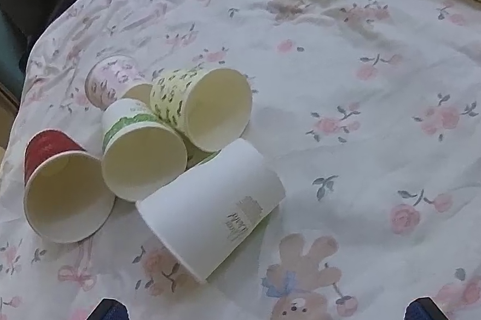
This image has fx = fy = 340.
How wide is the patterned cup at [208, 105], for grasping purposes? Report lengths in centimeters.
Looks like 8.5 centimeters.
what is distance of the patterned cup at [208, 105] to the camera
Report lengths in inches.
Roughly 10.0 inches.
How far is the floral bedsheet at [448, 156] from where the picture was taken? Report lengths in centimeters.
22.0 centimeters, roughly.
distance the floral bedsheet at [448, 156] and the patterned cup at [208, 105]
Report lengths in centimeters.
Looks like 18.8 centimeters.
